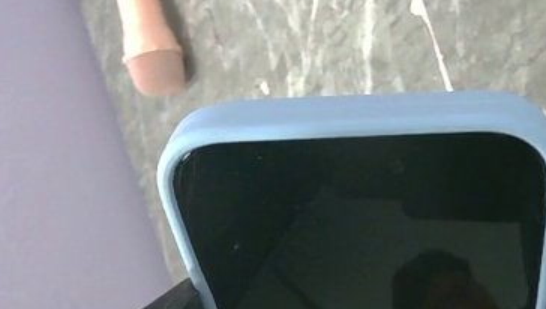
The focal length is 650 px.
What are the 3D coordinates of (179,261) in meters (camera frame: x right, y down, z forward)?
(-0.102, 0.122, 0.761)

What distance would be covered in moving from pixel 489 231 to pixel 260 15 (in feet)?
1.296

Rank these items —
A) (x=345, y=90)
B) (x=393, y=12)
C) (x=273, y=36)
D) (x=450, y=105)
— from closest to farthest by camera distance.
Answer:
(x=450, y=105)
(x=393, y=12)
(x=345, y=90)
(x=273, y=36)

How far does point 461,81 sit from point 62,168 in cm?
57.2

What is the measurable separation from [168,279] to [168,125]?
227 millimetres

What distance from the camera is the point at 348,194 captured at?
0.393ft

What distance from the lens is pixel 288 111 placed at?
0.117 metres

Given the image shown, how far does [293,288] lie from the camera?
136 millimetres

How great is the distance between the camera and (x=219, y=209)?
127mm

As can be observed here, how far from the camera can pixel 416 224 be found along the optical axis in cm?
12.0

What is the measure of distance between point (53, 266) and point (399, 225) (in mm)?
703

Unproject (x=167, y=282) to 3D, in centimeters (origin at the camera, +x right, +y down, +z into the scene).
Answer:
(-12.3, 15.5, 81.2)

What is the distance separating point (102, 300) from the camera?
2.544 ft

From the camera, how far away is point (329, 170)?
0.118 m

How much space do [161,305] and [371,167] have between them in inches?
1.92

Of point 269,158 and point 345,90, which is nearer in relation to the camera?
point 269,158

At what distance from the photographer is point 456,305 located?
0.426ft

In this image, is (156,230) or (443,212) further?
(156,230)

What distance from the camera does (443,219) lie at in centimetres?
11.8

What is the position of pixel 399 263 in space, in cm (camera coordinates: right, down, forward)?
(2.5, 2.2, 12.7)

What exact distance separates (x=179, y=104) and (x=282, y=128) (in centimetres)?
54.0

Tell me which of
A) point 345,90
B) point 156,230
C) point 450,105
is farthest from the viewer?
point 156,230

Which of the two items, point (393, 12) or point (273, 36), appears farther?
point (273, 36)
